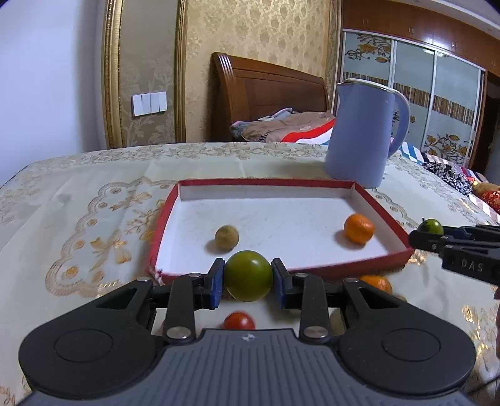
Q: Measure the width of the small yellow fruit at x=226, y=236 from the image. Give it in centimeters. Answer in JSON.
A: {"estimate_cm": 3.0}
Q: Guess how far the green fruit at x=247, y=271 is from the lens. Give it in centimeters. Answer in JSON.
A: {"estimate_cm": 13.1}
